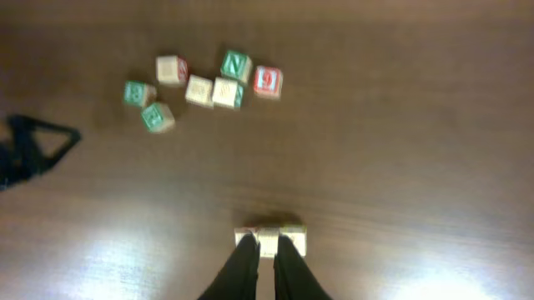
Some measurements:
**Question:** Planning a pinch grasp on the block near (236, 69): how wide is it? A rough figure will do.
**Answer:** roughly 0.04 m

